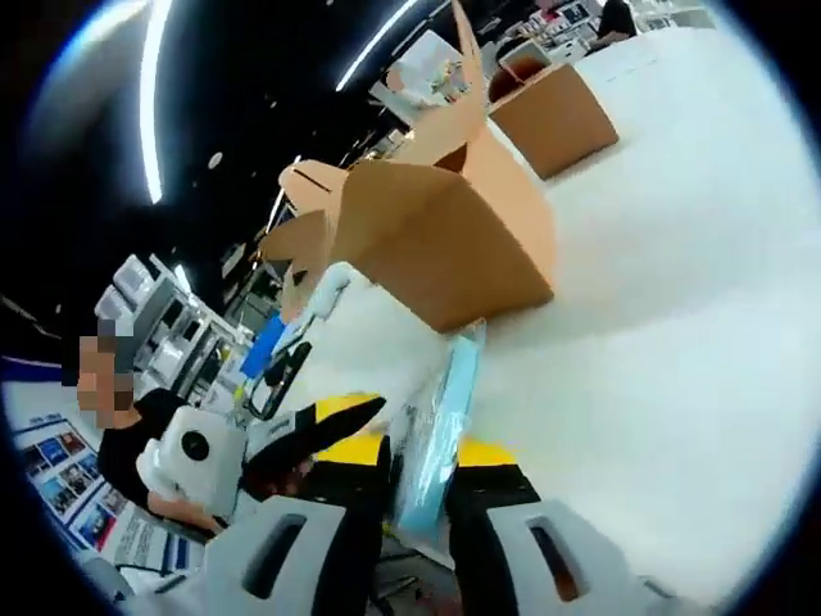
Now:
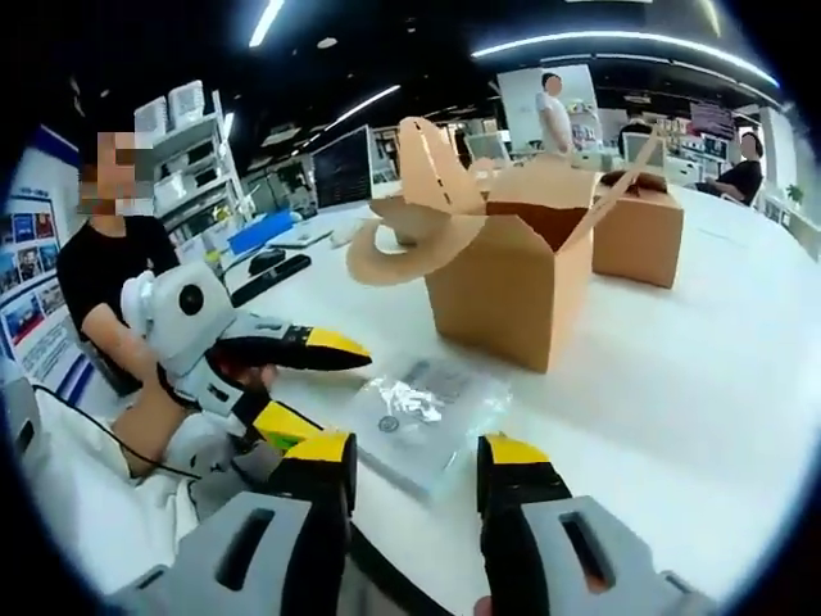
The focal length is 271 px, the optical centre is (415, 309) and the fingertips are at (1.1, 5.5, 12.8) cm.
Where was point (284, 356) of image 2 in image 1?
[309, 443]
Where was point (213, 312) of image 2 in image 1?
[223, 444]
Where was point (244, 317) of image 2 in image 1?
[255, 431]
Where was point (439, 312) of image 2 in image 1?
[424, 313]
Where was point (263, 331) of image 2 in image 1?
[277, 433]
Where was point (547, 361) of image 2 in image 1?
[546, 286]
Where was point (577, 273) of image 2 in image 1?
[515, 188]
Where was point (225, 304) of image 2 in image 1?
[230, 431]
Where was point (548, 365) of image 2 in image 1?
[551, 289]
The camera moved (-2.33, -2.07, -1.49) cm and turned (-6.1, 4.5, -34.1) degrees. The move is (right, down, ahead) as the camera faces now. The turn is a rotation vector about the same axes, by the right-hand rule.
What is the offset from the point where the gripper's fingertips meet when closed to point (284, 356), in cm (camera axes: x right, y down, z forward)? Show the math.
Same point in image 1: (309, 443)
Lens distortion: too large to triangulate
Estimated depth ≈ 18.4 cm
Right of the camera ≈ -9.8 cm
Down from the camera ≈ 3.5 cm
From the fingertips = (right, down, depth) - fingertips = (-9.8, 3.5, 18.4) - (1.1, 5.5, 12.8) = (-10.9, -2.0, 5.6) cm
Between the fingers? no
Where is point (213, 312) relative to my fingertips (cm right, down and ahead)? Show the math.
Same point in image 1: (223, 444)
Lens distortion: too large to triangulate
Estimated depth ≈ 16.2 cm
Right of the camera ≈ -15.2 cm
Down from the camera ≈ 0.2 cm
From the fingertips = (right, down, depth) - fingertips = (-15.2, 0.2, 16.2) - (1.1, 5.5, 12.8) = (-16.3, -5.3, 3.4) cm
Between the fingers? no
